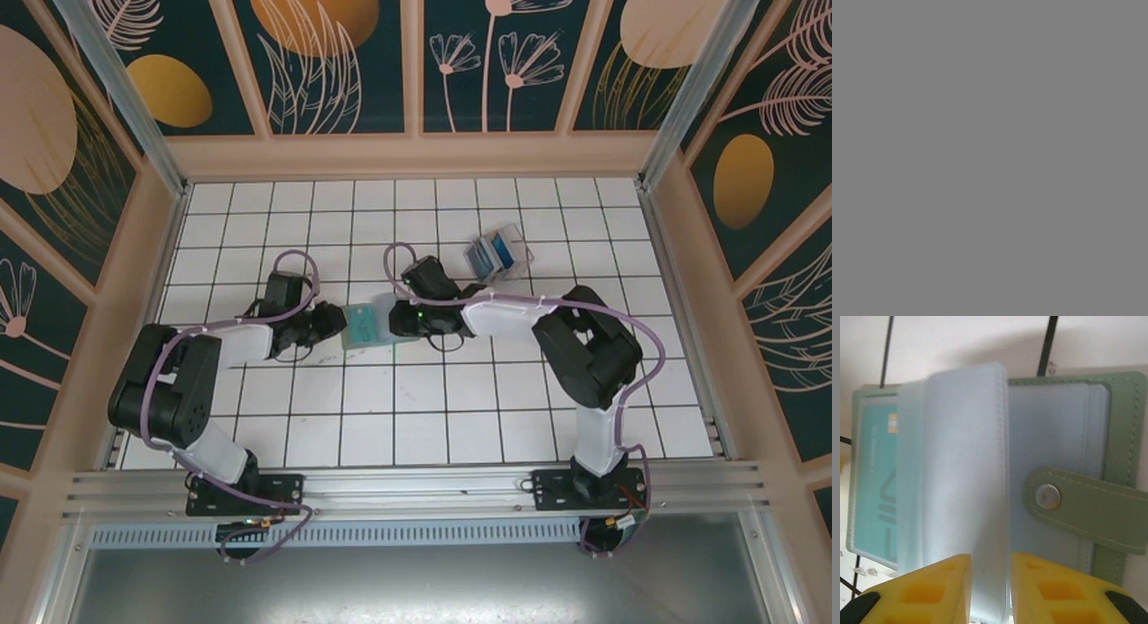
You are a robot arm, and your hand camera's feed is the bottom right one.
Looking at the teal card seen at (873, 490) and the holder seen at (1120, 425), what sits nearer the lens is the holder.
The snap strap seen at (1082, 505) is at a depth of 0.098 m.
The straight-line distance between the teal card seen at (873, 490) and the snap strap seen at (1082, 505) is 0.113 m.
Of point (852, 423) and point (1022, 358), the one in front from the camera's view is point (1022, 358).
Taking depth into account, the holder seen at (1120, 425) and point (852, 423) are 0.160 m apart.
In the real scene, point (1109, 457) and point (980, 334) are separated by 0.082 m, point to point.
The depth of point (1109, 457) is 0.098 m.
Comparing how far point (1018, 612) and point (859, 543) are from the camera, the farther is point (859, 543).
